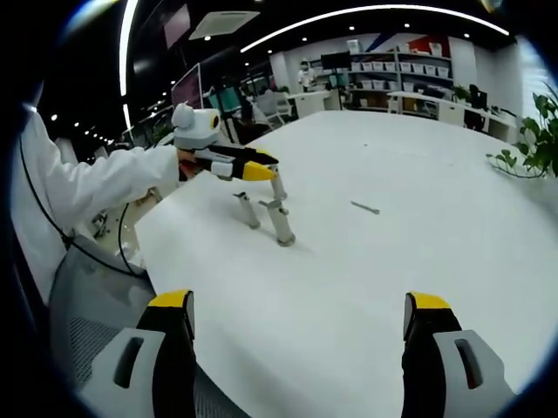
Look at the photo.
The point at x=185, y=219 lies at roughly 37.3 cm from the camera.
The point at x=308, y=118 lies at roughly 91.0 cm from the camera.
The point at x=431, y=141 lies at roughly 44.7 cm from the camera.
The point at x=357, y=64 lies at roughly 360.8 cm from the camera.
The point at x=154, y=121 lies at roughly 355.9 cm from the camera.
